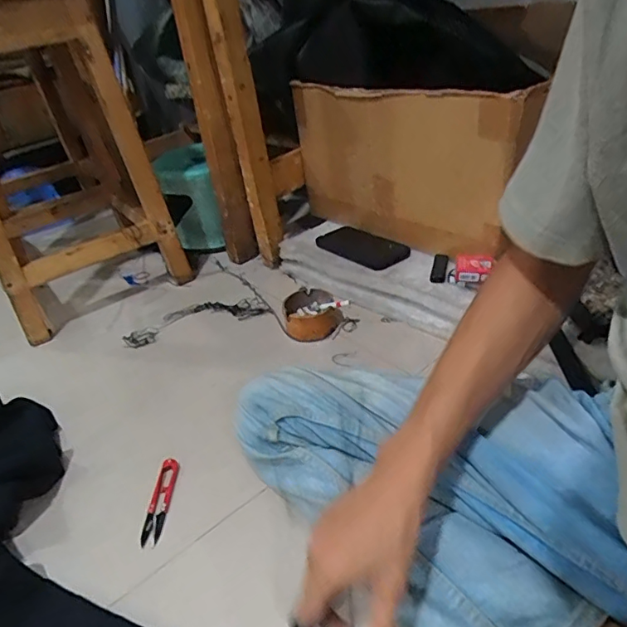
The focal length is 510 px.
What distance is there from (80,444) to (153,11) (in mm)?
1083

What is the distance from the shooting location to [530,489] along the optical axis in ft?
1.340

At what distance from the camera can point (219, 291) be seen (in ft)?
3.076

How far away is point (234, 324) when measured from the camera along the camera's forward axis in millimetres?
863

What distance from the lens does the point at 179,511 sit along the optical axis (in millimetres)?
564

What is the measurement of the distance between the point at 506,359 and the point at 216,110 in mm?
673

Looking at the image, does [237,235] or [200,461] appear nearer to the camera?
[200,461]

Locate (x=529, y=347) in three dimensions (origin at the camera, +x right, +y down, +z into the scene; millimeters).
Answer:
(180, 28, 427)

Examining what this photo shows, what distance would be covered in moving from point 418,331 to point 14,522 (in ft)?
1.872

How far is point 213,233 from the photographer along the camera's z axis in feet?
3.479

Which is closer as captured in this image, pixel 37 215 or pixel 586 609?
pixel 586 609

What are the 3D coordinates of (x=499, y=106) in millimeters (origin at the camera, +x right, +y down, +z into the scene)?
(235, -261, 648)

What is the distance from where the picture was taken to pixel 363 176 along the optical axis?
33.91 inches

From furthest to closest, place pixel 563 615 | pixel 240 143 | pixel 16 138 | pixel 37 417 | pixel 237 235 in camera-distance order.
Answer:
pixel 16 138 > pixel 237 235 > pixel 240 143 > pixel 37 417 > pixel 563 615

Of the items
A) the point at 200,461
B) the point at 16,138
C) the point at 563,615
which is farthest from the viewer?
the point at 16,138

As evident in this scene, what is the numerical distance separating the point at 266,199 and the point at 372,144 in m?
0.217

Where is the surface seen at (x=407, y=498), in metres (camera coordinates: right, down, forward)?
(0.071, 0.140, 0.387)

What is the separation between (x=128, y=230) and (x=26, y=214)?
30.4cm

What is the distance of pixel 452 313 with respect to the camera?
72.5 centimetres

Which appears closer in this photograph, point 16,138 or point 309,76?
point 309,76

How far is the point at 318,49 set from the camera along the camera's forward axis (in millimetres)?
838

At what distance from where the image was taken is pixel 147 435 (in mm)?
675

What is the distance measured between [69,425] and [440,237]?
613 millimetres
